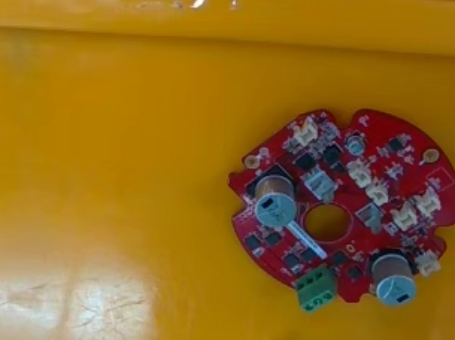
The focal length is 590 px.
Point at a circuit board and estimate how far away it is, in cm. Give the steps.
Position in the image: (390, 182)
Endpoints: (241, 240), (449, 163)
Size in the image = √((449 - 241)² + (240 - 163)²) = 222 px
Real size ≈ 9.0 cm
Depth = focal length × real size / size in the image = 590 × 9.0 / 222 = 23.9 cm
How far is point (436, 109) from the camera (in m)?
0.24
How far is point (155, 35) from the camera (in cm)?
16.1
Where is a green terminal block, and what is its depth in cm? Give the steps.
Position in the image: (321, 285)
Endpoints: (299, 299), (335, 277)
Size in the image = √((335 - 299)² + (299 - 277)²) = 42 px
Real size ≈ 1.8 cm
Depth = focal length × real size / size in the image = 590 × 1.8 / 42 = 25.3 cm
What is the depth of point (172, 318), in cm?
27.3
